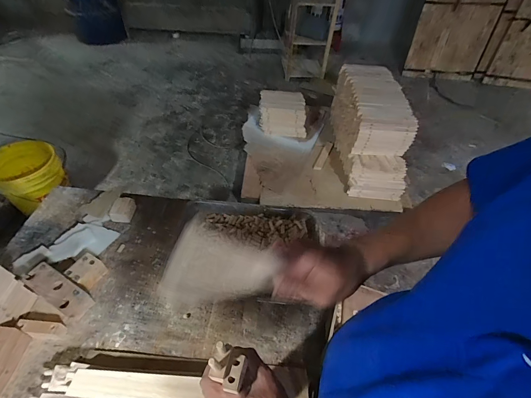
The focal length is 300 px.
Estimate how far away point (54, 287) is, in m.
0.664
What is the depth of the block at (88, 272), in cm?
74.9
